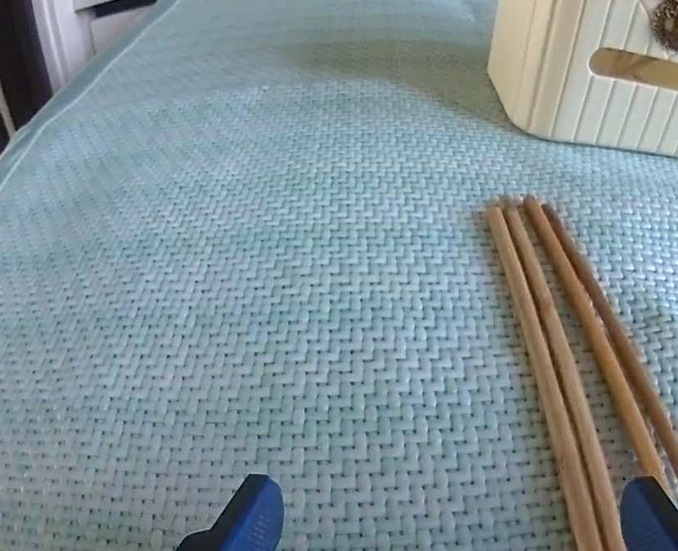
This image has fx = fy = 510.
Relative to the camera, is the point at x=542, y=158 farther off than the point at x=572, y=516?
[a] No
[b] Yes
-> b
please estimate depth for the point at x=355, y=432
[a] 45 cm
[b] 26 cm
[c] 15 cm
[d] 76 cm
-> c
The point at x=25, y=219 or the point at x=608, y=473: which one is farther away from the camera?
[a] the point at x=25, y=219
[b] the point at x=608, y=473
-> a
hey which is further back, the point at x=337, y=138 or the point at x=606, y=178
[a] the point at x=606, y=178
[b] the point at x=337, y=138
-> b
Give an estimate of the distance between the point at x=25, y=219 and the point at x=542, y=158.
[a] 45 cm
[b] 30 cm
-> b
